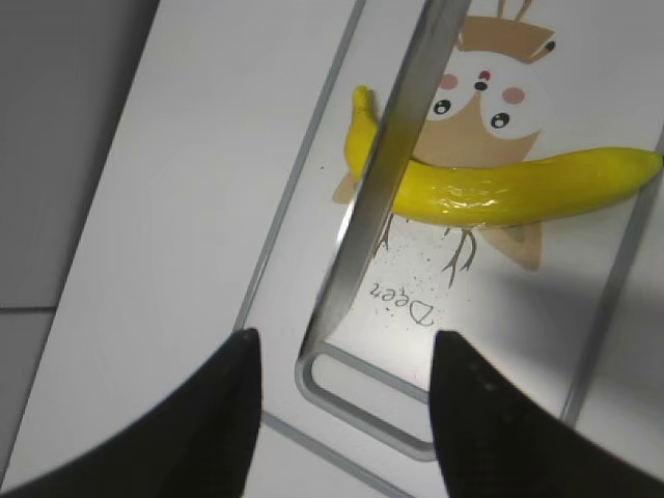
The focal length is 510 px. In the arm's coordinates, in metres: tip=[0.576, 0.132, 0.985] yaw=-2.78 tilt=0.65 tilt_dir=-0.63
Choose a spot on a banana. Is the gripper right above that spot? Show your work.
Banana: pixel (579, 182)
Spot straight below the gripper: (473, 343)
Error right in the image ≈ 0.062 m
Error up in the image ≈ 0.088 m
Image right, in the arm's axes = (cos(yaw), sin(yaw)) = (cos(-2.78), sin(-2.78)) = (-0.935, -0.354)
Image up, in the arm's axes = (-sin(yaw), cos(yaw)) = (0.354, -0.935)
Move = error right * image right + error up * image up = 0.062 * (-0.935, -0.354) + 0.088 * (0.354, -0.935) = (-0.027, -0.104) m
Target = tip + move = (0.576, 0.132) + (-0.027, -0.104) = (0.549, 0.028) m
Length of the move = sqrt((-0.027)^2 + (-0.104)^2) = 0.107 m
Lined up (within 0.02 m)? 0.107 >= 0.02, so no
